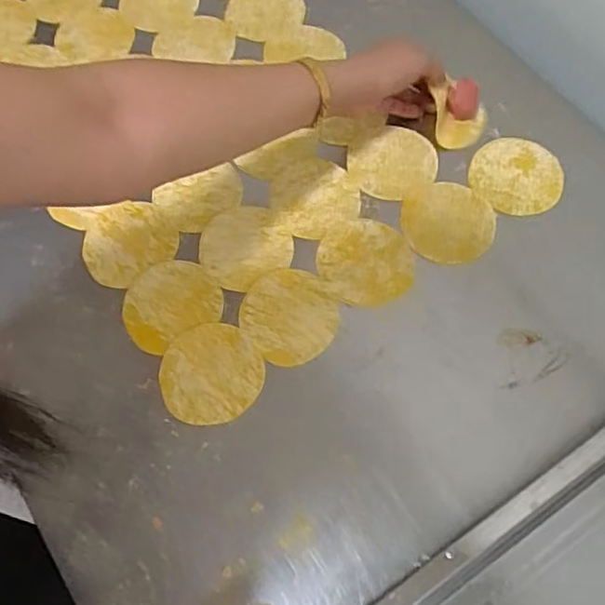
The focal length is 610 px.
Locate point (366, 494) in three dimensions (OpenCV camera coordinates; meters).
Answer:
(0.048, 0.146, 0.462)

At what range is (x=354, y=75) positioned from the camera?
49.1 cm

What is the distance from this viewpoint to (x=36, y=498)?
1.508ft

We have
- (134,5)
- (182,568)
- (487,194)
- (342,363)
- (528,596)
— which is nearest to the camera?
(182,568)

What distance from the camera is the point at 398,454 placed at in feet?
1.549

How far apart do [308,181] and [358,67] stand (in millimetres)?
115

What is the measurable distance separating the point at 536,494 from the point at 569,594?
1.640 feet

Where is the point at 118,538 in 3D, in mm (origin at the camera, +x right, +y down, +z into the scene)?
(-137, 176, 452)

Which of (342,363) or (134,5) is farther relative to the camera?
(134,5)

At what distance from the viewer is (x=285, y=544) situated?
451 mm

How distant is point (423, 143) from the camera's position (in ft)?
1.884

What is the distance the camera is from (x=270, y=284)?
0.526 m

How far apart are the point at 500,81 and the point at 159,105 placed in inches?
15.47

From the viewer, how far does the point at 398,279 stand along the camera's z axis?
0.524 m

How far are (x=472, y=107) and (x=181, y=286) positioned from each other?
1.042 feet

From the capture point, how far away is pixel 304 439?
47.9cm

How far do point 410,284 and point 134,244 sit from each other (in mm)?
249

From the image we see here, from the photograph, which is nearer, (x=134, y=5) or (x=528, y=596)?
(x=134, y=5)

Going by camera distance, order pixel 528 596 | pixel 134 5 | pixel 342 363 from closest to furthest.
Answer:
pixel 342 363 < pixel 134 5 < pixel 528 596

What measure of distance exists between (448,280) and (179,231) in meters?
0.243

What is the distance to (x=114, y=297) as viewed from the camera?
0.526 metres

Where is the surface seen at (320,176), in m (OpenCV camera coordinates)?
(0.017, -0.117, 0.562)

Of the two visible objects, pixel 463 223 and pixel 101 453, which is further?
pixel 463 223
